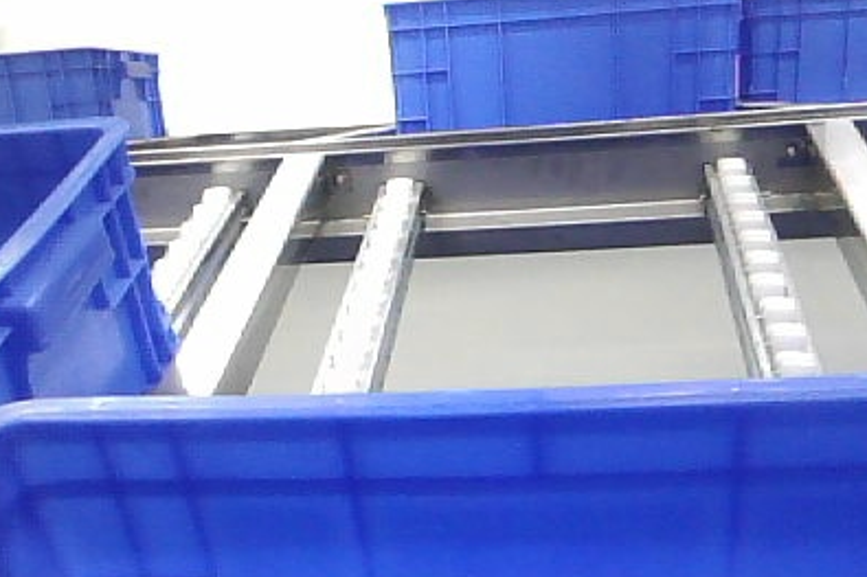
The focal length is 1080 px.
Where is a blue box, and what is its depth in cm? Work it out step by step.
Pixel: (635, 51)
Edges: (393, 71), (739, 42)
Apparent span = √((739 − 393)² + (71 − 42)²) = 347 px
Actual span ≈ 42.6 cm
Distance = focal length × actual span / apparent span = 1080 × 42.6 / 347 = 132.6 cm
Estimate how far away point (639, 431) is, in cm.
37.6
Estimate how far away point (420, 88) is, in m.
1.379
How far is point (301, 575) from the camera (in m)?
0.432
